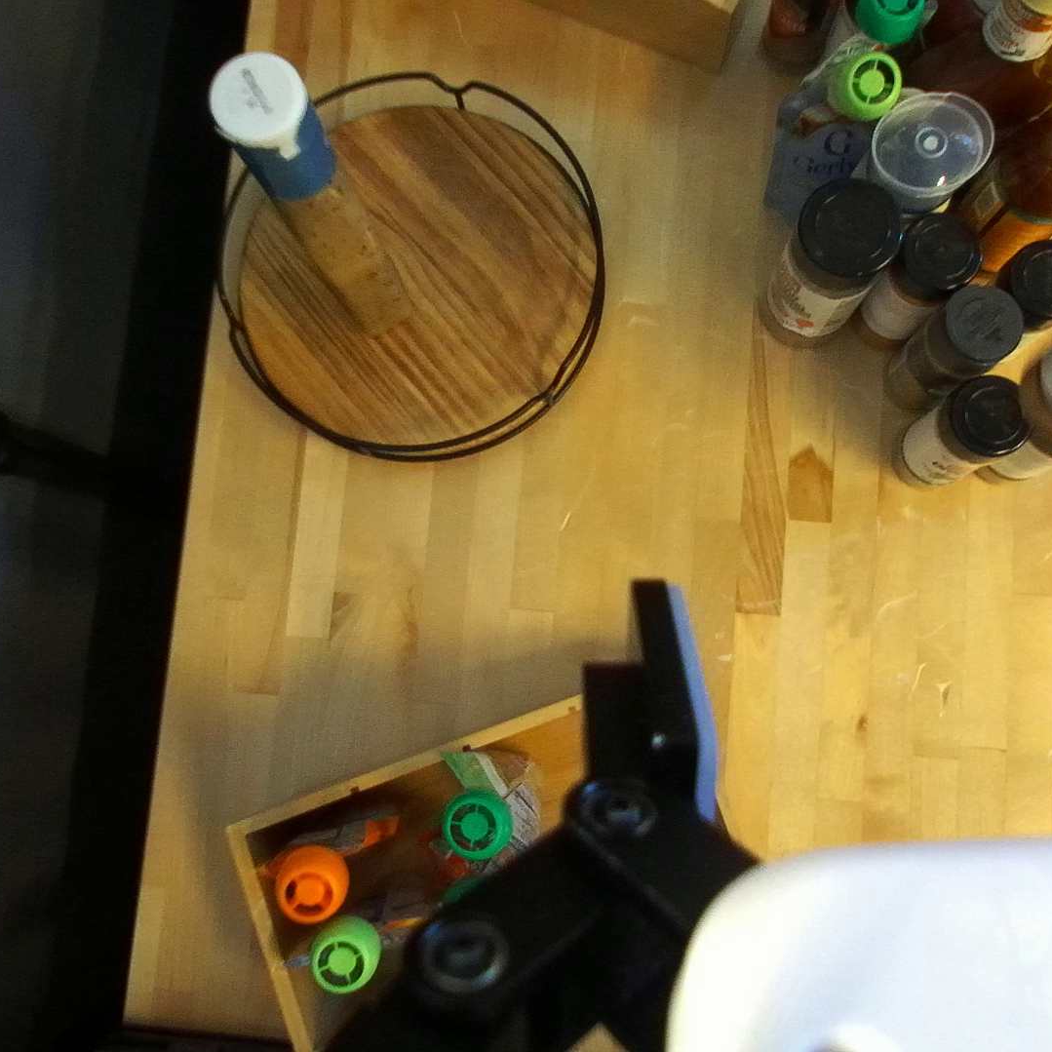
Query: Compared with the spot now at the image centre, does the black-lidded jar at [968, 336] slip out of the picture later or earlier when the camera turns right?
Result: Later.
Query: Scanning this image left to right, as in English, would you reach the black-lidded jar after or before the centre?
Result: After.
